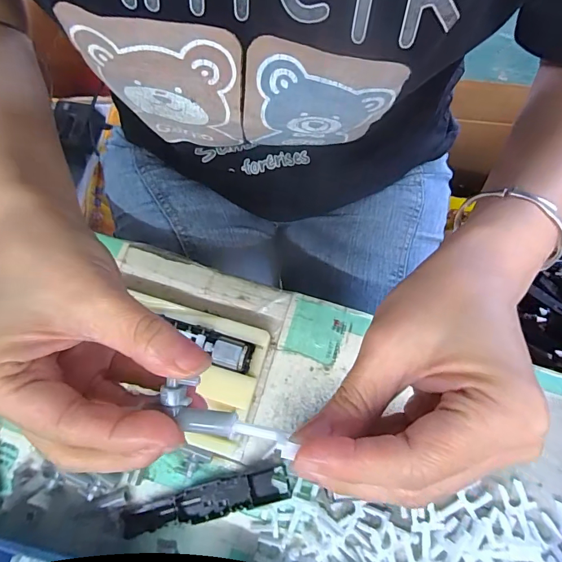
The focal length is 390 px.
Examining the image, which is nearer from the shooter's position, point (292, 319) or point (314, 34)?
point (314, 34)

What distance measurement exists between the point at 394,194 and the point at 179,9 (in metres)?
0.27

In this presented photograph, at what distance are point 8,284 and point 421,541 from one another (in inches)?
11.32

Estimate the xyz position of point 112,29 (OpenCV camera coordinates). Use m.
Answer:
(-0.078, -0.116, 0.181)

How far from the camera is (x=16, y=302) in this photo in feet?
0.47

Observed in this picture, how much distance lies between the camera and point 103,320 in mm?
147

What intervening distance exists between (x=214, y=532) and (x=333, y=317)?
6.86 inches

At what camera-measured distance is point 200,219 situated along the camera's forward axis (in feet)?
1.22

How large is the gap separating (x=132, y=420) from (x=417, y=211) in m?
0.34

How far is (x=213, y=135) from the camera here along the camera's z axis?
25.3cm

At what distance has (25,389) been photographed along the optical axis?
135 mm

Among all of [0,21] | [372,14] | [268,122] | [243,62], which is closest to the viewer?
[372,14]

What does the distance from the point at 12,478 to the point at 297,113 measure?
31.8cm

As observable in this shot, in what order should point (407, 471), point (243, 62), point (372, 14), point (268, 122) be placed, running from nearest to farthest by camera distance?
1. point (407, 471)
2. point (372, 14)
3. point (243, 62)
4. point (268, 122)

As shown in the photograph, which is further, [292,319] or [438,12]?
[292,319]

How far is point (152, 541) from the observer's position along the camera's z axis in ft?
0.90

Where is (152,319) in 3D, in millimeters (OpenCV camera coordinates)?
(-49, 15, 150)

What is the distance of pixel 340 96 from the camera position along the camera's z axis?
20.2cm

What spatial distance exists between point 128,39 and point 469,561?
0.36 metres

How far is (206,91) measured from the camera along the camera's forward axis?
0.21m

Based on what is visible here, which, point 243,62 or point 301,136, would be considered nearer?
point 243,62

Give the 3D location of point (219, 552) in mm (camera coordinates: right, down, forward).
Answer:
(-42, 188, 271)

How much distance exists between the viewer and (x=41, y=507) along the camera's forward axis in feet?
0.93
